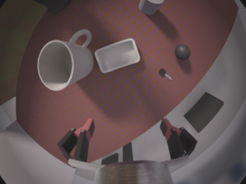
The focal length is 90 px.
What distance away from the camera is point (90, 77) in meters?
0.228

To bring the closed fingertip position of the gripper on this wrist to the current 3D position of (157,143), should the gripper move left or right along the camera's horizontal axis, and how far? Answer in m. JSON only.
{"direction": "right", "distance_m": 0.708}

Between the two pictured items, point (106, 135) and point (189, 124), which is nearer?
point (106, 135)

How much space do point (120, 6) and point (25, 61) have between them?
1.248ft

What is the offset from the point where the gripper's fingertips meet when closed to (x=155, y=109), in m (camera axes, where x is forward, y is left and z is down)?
(0.132, -0.091, 0.004)

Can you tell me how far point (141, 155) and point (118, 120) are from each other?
2.037 metres

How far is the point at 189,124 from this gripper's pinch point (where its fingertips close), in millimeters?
2015

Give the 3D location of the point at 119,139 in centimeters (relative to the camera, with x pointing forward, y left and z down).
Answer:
(30.4, 1.0, 17.0)

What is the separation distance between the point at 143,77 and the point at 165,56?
81 mm

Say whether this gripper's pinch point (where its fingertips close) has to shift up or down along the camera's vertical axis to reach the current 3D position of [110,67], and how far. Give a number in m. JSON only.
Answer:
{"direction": "up", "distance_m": 0.108}

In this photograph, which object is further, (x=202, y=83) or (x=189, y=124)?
(x=189, y=124)

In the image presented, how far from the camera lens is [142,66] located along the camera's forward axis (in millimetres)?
220

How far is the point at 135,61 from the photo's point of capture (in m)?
0.198

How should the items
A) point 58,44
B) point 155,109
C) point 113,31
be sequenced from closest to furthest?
point 58,44
point 113,31
point 155,109

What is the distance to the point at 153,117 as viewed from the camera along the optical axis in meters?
0.273

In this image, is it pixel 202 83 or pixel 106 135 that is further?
pixel 202 83

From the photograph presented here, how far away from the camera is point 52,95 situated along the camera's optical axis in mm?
243

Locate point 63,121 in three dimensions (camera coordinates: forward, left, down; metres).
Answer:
(0.279, 0.216, 0.109)

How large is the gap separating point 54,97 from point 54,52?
0.552ft

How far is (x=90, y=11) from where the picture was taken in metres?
0.164

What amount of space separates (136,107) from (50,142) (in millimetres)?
499

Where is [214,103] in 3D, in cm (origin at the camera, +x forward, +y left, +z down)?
(93.6, -145.7, 18.0)

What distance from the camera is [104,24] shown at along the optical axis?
18.2 cm

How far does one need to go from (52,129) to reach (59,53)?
0.333 meters

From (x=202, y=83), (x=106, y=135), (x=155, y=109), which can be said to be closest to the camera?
(x=155, y=109)

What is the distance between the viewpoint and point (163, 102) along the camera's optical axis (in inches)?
10.05

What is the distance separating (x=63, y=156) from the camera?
38.0 centimetres
